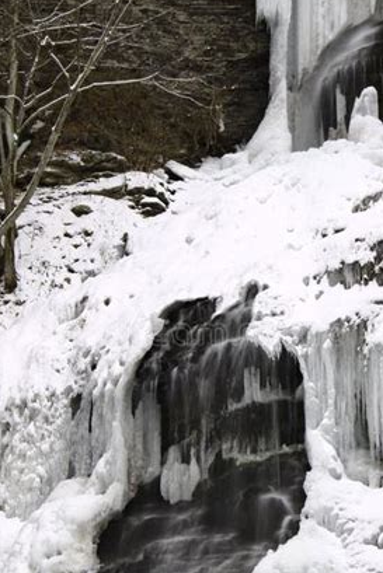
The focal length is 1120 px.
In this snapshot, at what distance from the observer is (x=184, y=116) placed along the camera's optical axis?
57.6 ft

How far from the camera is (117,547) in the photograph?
10059mm

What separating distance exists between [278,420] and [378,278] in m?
1.49

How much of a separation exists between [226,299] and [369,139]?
4270mm

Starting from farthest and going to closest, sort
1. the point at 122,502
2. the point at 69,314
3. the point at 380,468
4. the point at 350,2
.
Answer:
the point at 350,2 → the point at 69,314 → the point at 122,502 → the point at 380,468

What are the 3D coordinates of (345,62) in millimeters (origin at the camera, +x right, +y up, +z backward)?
(2194, 3187, -15906)

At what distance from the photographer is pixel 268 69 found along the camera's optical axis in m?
17.3

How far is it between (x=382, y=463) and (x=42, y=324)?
17.6 ft

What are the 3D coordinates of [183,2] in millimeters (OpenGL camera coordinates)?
(-124, 4321, -17118)

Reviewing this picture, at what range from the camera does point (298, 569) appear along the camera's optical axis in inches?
322

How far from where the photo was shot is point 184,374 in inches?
411

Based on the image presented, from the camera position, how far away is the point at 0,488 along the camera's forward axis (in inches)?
459

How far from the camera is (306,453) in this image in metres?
9.15

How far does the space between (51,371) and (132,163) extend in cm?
572

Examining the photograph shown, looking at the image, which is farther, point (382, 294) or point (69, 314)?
point (69, 314)

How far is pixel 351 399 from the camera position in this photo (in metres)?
9.06

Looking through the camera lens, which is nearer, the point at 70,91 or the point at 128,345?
the point at 128,345

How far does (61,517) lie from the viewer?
10483mm

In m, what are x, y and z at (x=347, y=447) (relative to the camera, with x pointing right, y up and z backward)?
(1.26, -1.31, -8.97)

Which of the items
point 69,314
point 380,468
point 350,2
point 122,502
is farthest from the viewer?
point 350,2

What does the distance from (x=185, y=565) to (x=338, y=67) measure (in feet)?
29.5

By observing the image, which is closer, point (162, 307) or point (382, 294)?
point (382, 294)

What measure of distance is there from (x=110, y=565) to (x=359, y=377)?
2.86 metres
